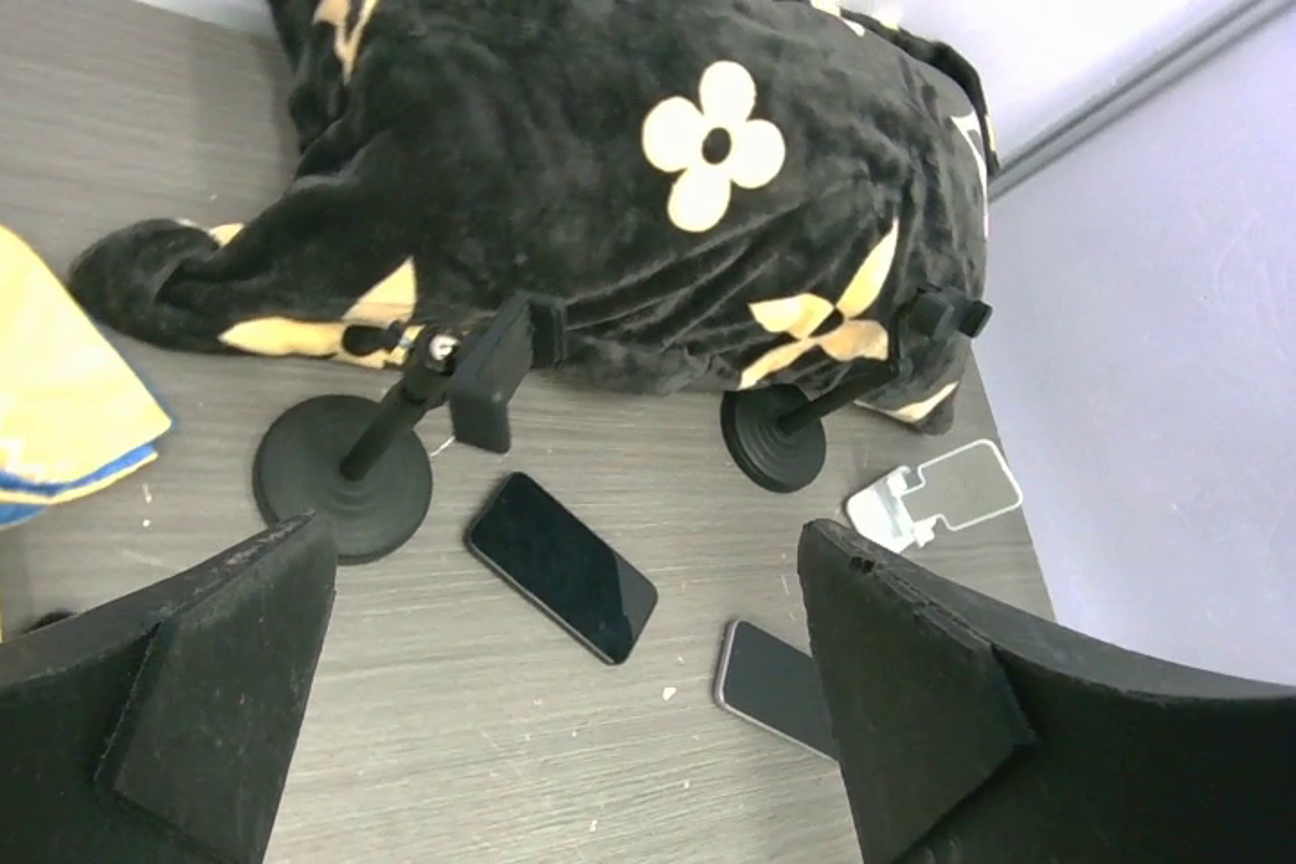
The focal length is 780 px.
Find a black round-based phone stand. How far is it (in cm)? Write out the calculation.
Location: (373, 504)
Opposite edges: (266, 432), (424, 519)
Size in the image = √((424 - 266)² + (519 - 432)²) = 180 px
Actual size ≈ 11.2 cm
Depth = focal length × actual size / size in the image = 780 × 11.2 / 180 = 48.5 cm
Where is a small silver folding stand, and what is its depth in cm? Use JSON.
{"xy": [956, 490], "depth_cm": 68.9}
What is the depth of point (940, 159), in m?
0.598
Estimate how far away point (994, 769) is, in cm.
8.0
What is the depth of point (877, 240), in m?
0.575
